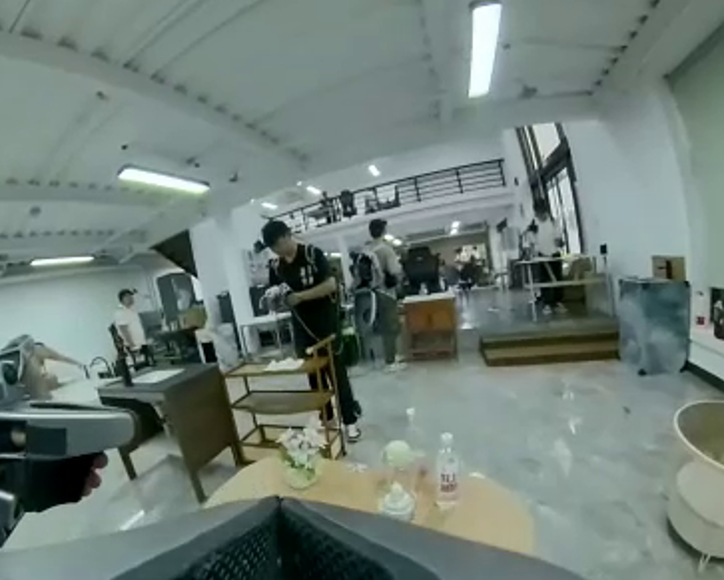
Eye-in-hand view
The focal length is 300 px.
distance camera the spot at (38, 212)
About 2.48 metres.
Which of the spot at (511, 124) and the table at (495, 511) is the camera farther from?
The spot at (511, 124) sits farther back.
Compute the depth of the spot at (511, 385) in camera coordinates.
I'd say 2.57 metres.
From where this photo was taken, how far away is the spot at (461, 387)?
It's roughly 2.68 metres from the lens.
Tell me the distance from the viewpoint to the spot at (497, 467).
1.48 metres.
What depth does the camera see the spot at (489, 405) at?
That's 2.25 metres.
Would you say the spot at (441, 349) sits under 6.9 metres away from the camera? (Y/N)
Y.
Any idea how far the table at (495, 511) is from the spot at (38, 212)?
About 5.02 metres, straight-line.
